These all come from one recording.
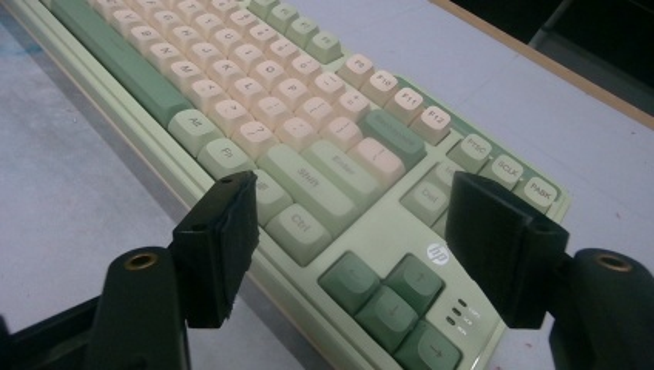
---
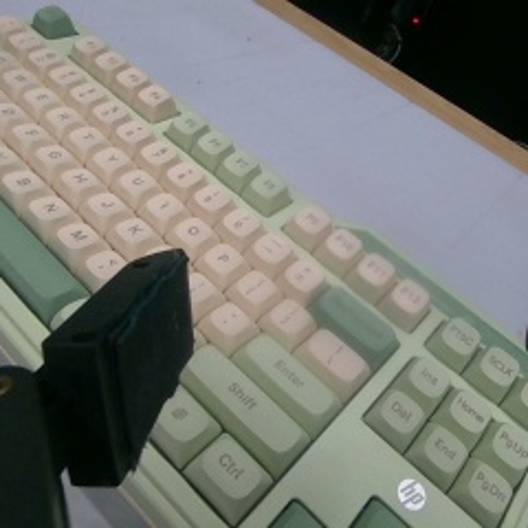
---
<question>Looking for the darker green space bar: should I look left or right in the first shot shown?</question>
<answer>Left.</answer>
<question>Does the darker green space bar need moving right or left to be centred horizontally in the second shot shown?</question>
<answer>Right.</answer>
